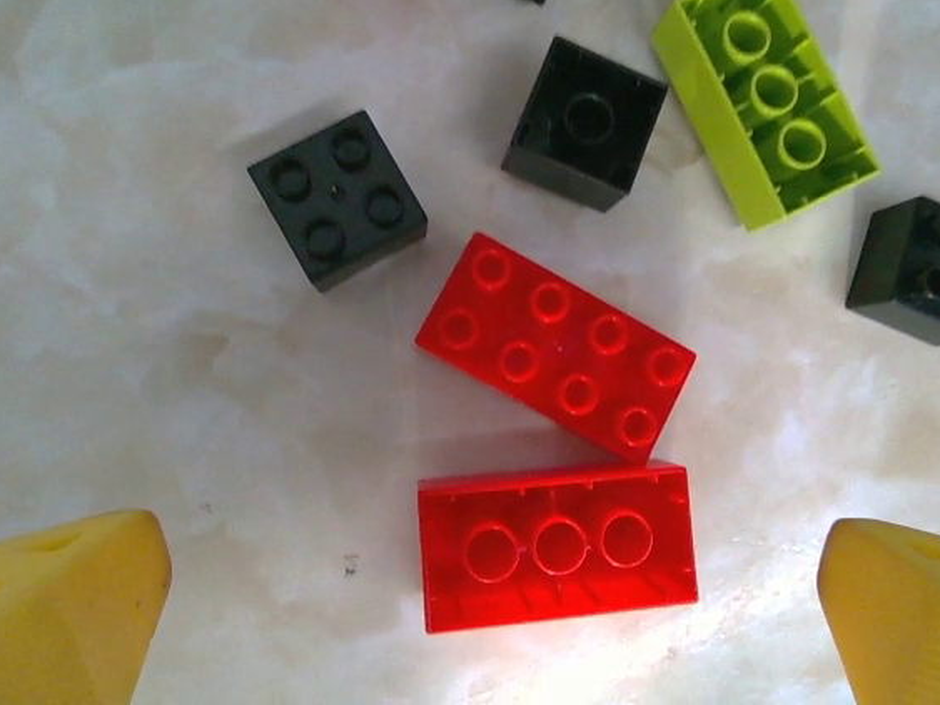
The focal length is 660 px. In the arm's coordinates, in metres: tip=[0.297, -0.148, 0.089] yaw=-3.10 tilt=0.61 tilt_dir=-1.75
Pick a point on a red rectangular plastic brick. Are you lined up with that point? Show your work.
Red rectangular plastic brick: at (553, 545)
Going straight down, the gripper lands at: (454, 493)
Offset right in the picture ≈ 0.024 m
Offset up in the picture ≈ -0.012 m
Picture right, in the arm's axes = (cos(yaw), sin(yaw)) = (cos(-3.10), sin(-3.10)) = (-0.999, -0.042)
Picture up, in the arm's axes = (-sin(yaw), cos(yaw)) = (0.042, -0.999)
Move = offset right * picture right + offset up * picture up = 0.024 * (-0.999, -0.042) + (-0.012) * (0.042, -0.999) = (-0.024, 0.011) m
Target = tip + move = (0.297, -0.148) + (-0.024, 0.011) = (0.273, -0.137) m
Distance to move = sqrt((-0.024)^2 + 0.011^2) = 0.026 m
Lined up (within 0.02 m)? 0.026 >= 0.02, so no
